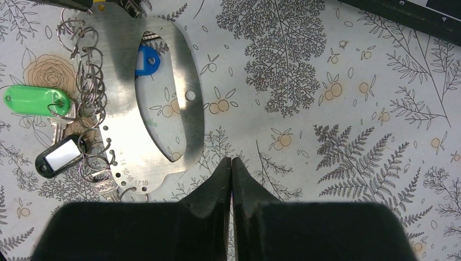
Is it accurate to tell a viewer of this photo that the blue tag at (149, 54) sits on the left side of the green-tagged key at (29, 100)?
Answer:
no
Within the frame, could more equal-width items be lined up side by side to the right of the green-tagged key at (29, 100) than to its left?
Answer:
yes
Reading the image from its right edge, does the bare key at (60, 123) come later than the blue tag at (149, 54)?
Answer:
yes
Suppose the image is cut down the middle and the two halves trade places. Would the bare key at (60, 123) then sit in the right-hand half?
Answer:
yes
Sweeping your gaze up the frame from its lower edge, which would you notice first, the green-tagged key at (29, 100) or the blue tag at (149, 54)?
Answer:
the green-tagged key
